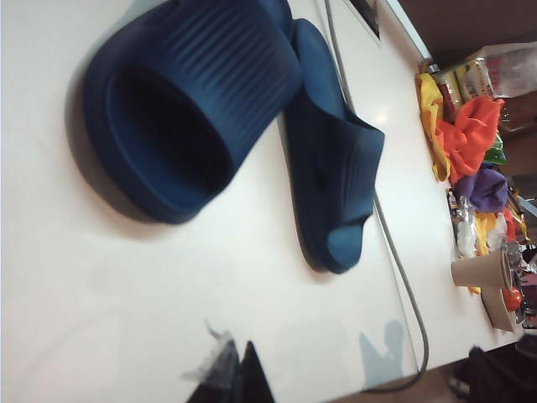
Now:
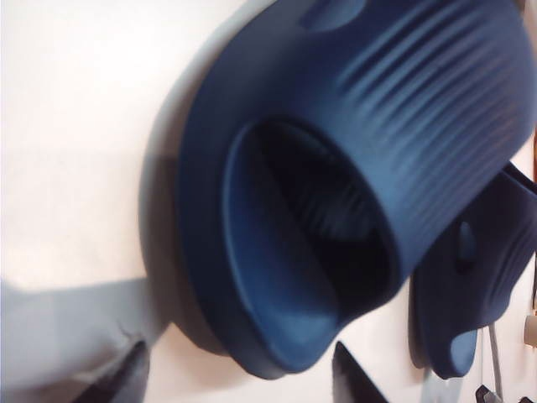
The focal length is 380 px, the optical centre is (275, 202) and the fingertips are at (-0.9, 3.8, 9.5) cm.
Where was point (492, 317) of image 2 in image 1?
[349, 213]
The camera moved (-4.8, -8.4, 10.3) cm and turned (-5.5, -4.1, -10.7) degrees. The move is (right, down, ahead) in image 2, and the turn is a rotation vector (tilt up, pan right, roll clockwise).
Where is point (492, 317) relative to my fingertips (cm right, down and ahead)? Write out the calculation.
Same point in image 1: (349, 213)
Lens distortion: small
Corrected for the turn = (349, 213) rotated by (5.5, 4.1, 10.7) degrees = (378, 193)
Shift in y = 193 - 317 = -124 px
Pixels from centre = 193 - 202 = -9 px
Depth = (focal length · move down - pixels from centre · move ahead) / shift = (380 · (-8.4) - (-9) · 10.3) / (-124) = (-3192 - (-92.7)) / (-124) = -3099.3 / (-124) = 25.0 cm
Right of the camera ≈ 14.1 cm
Down from the camera ≈ 7.5 cm
Offset = (right, down, depth) - fingertips = (14.1, 7.5, 25.0) - (-0.9, 3.8, 9.5) = (15.0, 3.7, 15.5) cm
Between the fingers? no
